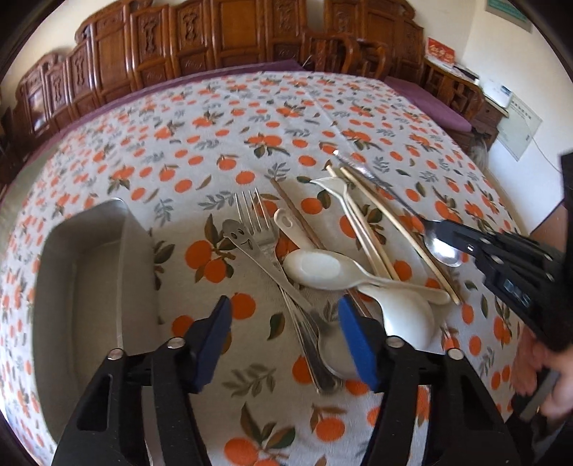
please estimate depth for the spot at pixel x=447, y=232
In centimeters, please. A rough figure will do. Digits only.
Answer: 14
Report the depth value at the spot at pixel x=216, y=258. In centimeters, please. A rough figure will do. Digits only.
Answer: 18
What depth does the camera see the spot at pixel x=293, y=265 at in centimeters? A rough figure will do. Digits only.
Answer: 17
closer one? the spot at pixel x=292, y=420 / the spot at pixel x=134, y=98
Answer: spot at pixel x=292, y=420
